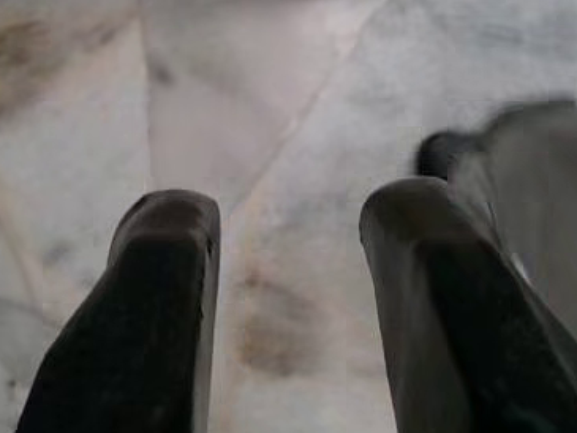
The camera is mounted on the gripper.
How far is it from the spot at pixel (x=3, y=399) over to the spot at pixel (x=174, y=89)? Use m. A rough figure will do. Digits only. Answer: 0.39
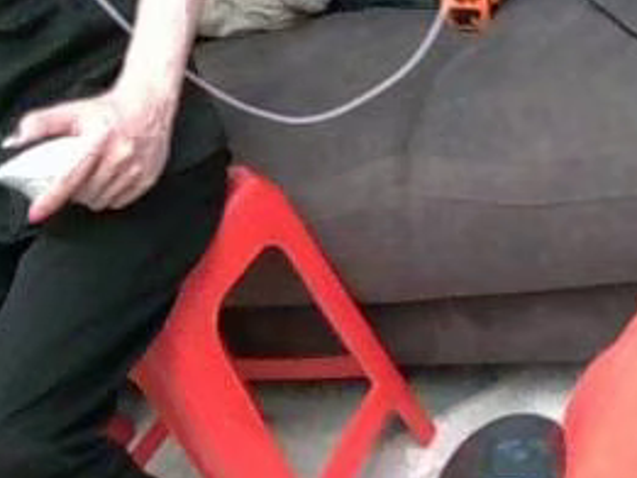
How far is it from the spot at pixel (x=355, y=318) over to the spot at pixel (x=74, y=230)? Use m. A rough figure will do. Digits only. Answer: 0.38
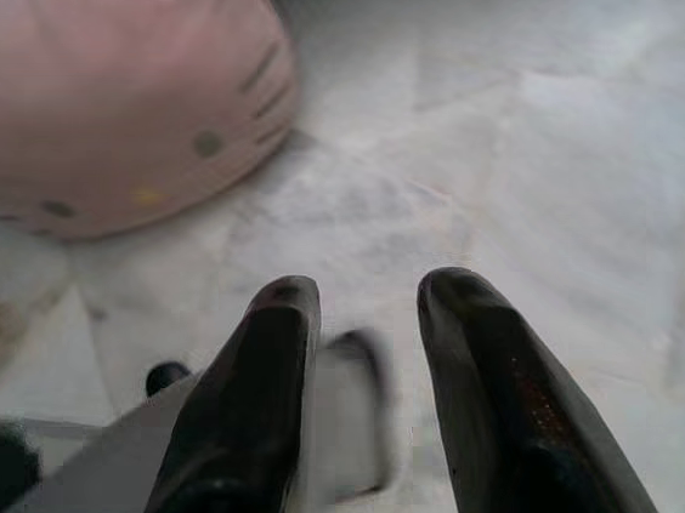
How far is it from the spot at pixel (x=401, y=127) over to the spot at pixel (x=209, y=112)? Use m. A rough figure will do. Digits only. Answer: 0.28
